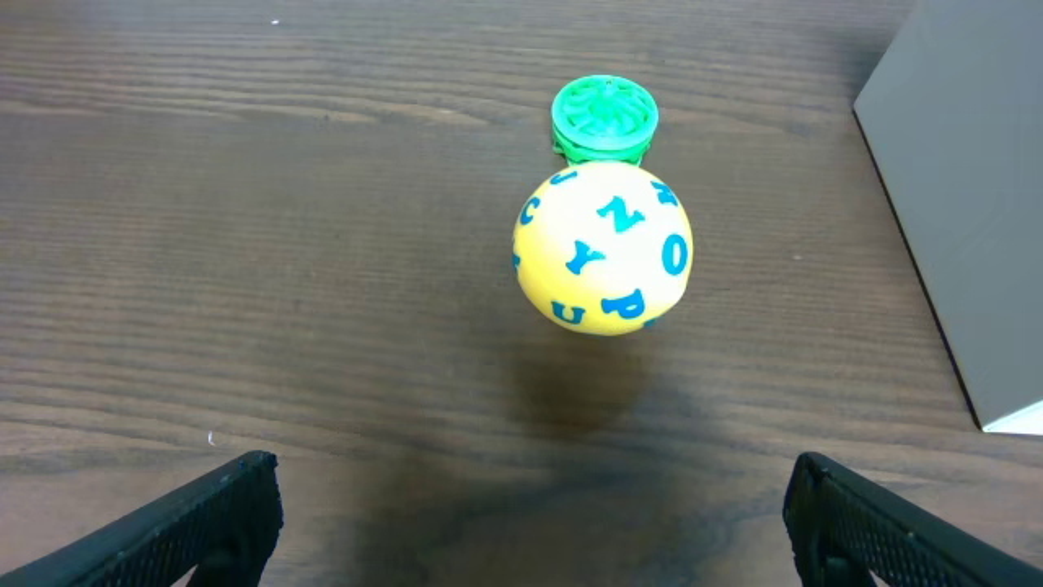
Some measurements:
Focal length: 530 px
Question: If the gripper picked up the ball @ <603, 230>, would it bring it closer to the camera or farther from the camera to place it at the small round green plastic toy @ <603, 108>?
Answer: farther

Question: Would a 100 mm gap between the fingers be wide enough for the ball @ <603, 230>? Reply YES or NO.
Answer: YES

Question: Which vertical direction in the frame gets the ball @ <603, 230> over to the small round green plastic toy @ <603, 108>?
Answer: up

